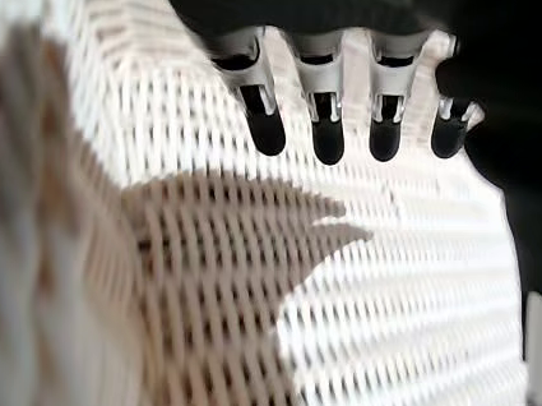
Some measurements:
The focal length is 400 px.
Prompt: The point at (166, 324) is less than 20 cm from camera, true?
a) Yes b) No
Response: a

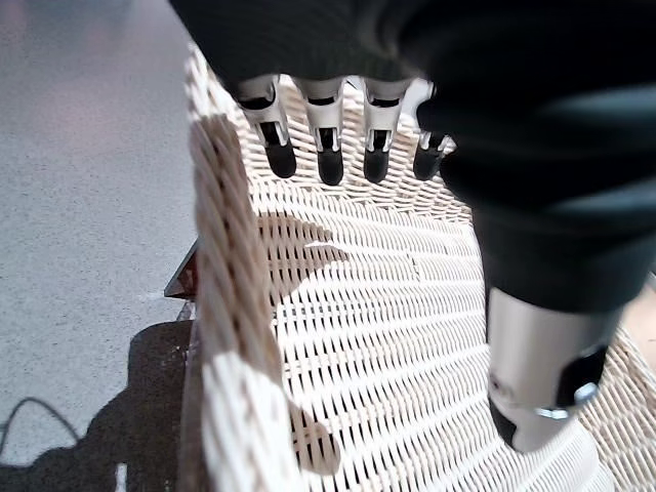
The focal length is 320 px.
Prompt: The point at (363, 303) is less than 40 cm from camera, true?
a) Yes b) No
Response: a

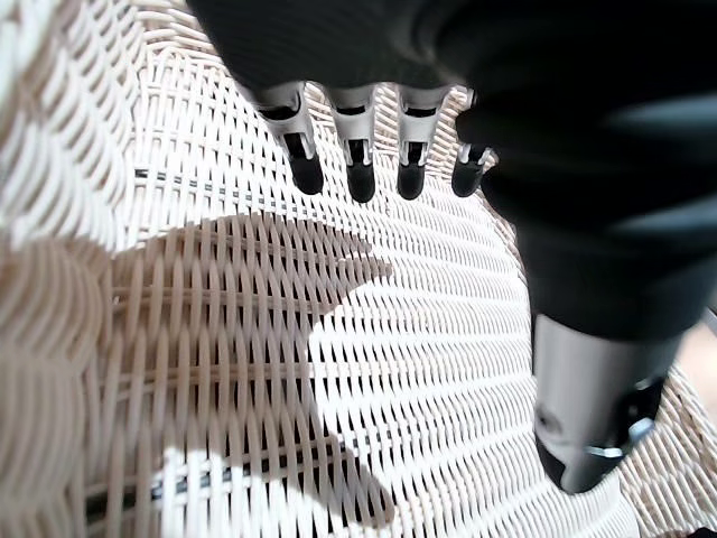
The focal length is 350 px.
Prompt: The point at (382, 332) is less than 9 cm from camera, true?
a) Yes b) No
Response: b

